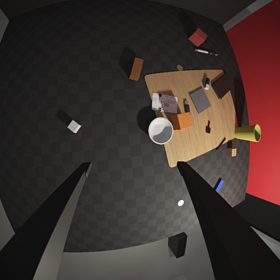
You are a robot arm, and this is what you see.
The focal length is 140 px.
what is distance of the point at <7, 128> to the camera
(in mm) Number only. 287
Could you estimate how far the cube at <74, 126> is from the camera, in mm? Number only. 327
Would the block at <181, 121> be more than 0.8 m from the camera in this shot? nope
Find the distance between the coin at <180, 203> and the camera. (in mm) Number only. 442
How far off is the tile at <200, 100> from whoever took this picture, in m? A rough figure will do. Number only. 0.44
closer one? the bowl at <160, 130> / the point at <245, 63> bowl at <160, 130>
